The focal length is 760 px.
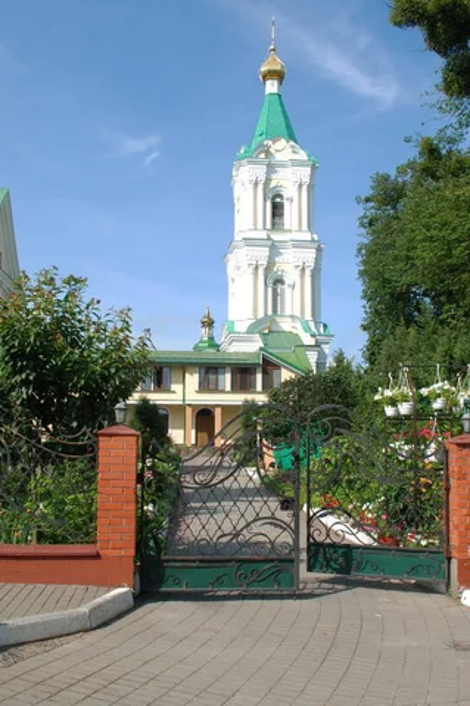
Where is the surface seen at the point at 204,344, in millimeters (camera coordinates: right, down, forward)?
(-2476, -706, 60338)

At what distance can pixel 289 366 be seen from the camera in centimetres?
5077

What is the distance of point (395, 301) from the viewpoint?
35.9m

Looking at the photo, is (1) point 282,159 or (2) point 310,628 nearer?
(2) point 310,628

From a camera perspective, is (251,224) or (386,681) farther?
(251,224)

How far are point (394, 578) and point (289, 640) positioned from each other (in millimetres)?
2471

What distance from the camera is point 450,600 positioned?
8042mm

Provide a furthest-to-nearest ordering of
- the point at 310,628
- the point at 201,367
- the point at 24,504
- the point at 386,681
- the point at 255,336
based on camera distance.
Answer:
the point at 255,336, the point at 201,367, the point at 24,504, the point at 310,628, the point at 386,681

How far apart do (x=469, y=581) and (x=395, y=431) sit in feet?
20.0

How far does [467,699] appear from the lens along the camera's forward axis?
516cm

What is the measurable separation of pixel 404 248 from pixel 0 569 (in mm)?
21906

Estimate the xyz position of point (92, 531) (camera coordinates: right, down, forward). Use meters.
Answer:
(-1.56, 1.94, 8.19)

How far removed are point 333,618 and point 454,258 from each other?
48.4ft

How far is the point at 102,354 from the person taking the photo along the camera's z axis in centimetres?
1192

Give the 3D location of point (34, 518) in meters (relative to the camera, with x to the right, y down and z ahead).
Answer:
(-2.15, 1.77, 8.07)

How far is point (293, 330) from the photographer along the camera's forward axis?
63085mm

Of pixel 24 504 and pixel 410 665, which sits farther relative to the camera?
pixel 24 504

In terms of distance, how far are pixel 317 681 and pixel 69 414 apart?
729cm

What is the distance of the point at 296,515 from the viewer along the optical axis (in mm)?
7728

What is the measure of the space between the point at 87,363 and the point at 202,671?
6.79m

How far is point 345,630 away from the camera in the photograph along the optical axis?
6.85m

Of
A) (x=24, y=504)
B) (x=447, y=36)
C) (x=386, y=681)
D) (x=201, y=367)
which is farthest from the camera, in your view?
(x=201, y=367)

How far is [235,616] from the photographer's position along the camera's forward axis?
7261mm
